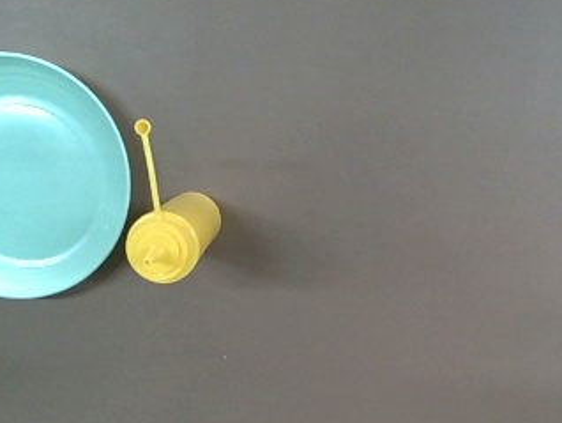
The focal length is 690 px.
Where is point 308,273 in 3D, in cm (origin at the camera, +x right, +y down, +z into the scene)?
(2.4, 5.4, 58.8)

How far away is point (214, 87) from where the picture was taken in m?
0.577

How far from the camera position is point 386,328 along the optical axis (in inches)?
23.19

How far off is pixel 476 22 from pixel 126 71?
28.7 cm

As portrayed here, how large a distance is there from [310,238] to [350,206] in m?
0.044

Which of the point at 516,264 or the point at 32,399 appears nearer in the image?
the point at 516,264

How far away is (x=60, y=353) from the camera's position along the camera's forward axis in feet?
2.007

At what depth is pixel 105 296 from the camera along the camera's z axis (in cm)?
60.3

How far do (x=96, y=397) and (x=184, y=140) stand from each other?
244mm

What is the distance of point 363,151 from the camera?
1.884 ft

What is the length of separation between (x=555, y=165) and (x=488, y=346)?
0.540ft

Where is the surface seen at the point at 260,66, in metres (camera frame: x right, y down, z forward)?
(-0.016, -0.117, 0.573)

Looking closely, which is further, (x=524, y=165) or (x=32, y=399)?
(x=32, y=399)

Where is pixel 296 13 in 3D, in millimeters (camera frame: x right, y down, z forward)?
(13, -158, 566)

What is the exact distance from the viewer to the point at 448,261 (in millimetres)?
579

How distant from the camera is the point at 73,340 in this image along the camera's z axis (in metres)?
0.610

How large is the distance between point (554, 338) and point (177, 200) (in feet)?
1.128

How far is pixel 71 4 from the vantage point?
57.7cm

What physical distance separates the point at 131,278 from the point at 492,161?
1.061ft

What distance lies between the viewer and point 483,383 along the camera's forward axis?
58.9 centimetres
